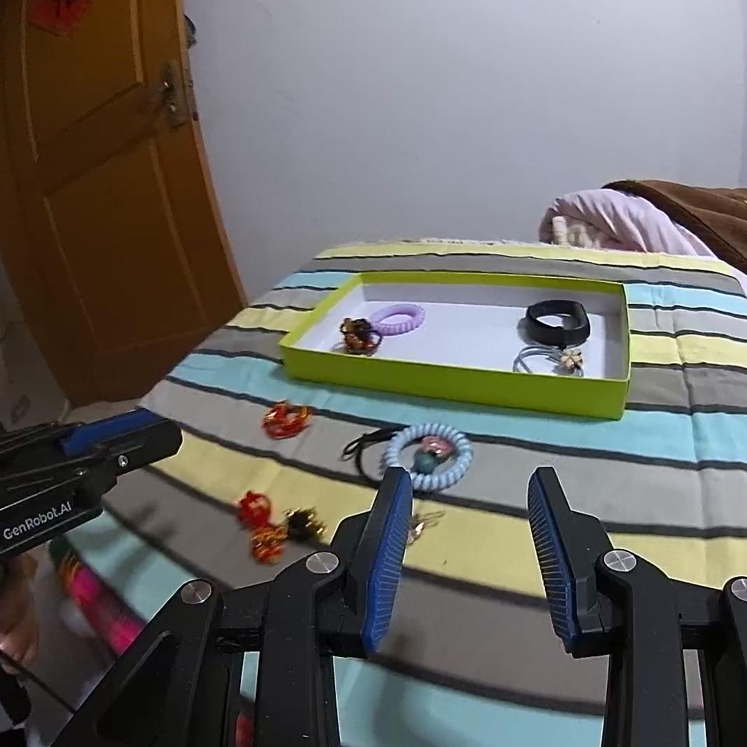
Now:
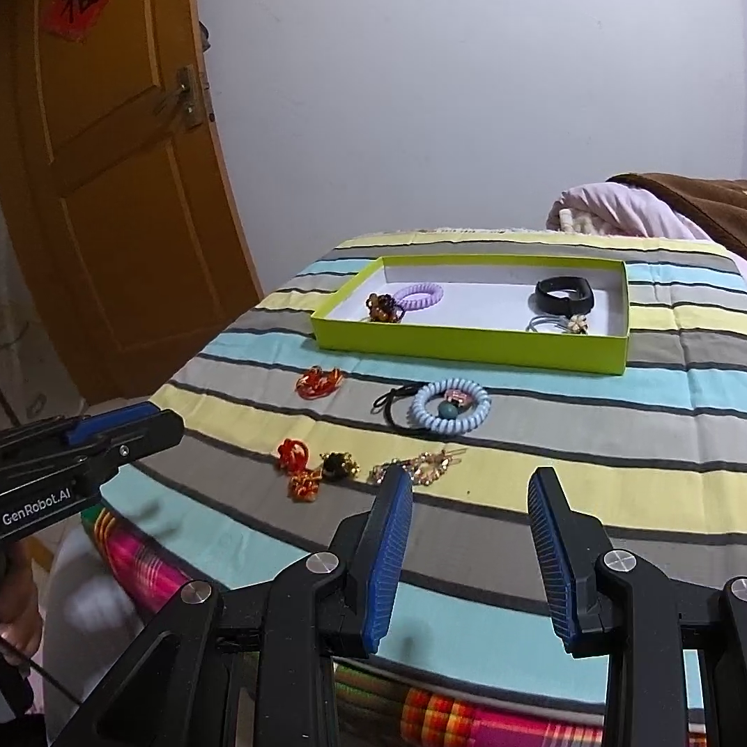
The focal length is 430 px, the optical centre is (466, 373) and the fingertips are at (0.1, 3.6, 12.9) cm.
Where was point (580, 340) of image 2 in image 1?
[574, 379]
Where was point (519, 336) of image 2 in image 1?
[506, 372]
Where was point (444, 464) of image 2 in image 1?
[419, 527]
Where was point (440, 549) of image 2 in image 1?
[414, 628]
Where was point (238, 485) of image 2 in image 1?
[199, 537]
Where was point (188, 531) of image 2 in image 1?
[151, 584]
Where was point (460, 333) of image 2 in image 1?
[440, 369]
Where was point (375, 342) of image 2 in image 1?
[348, 374]
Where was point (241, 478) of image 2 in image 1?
[202, 529]
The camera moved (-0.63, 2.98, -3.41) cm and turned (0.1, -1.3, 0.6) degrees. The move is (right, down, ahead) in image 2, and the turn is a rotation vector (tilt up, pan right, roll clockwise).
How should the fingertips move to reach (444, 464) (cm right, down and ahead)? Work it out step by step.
Match in image 1: (419, 527)
Lens distortion: too large to triangulate
Estimated depth ≈ 26.0 cm
Right of the camera = (x - centre x) × depth / focal length = (444 - 466) × 26.0 / 430 = -1.3 cm
Down from the camera = (y - centre y) × depth / focal length = (464 - 373) × 26.0 / 430 = 5.5 cm
From the fingertips = (right, down, depth) - fingertips = (-1.3, 5.5, 26.0) - (0.1, 3.6, 12.9) = (-1.4, 1.9, 13.1) cm
Between the fingers? no
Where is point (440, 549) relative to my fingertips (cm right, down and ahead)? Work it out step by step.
Match in image 1: (414, 628)
Lens distortion: too large to triangulate
Estimated depth ≈ 21.2 cm
Right of the camera ≈ -1.4 cm
Down from the camera ≈ 9.2 cm
From the fingertips = (right, down, depth) - fingertips = (-1.4, 9.2, 21.2) - (0.1, 3.6, 12.9) = (-1.5, 5.6, 8.3) cm
Between the fingers? no
